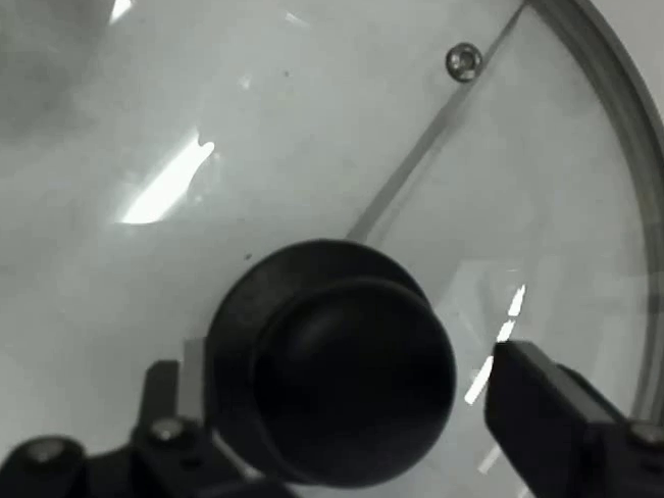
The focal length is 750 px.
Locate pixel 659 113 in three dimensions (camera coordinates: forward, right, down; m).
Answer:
(0.253, 0.099, -0.041)

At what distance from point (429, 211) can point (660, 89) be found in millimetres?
83

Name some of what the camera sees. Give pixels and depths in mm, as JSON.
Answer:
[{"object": "lid", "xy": [40, 234], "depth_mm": 195}]

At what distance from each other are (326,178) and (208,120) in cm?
3.8

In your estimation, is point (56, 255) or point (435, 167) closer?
point (56, 255)

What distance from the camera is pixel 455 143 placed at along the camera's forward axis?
23.1cm

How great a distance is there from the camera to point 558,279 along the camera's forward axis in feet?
0.806

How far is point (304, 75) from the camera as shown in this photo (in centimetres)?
21.6

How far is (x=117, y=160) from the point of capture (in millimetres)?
201

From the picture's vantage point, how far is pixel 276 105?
0.701 feet

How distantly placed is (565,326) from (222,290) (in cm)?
11.0

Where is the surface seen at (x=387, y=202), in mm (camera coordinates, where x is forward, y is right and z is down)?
(226, 15, -13)

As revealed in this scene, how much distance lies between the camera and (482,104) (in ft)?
0.766

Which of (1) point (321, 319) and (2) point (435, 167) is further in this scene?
(2) point (435, 167)

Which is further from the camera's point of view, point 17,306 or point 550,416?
point 17,306

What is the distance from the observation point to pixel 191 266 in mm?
209

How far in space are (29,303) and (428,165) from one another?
0.400 feet

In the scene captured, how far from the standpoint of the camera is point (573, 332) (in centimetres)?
24.9
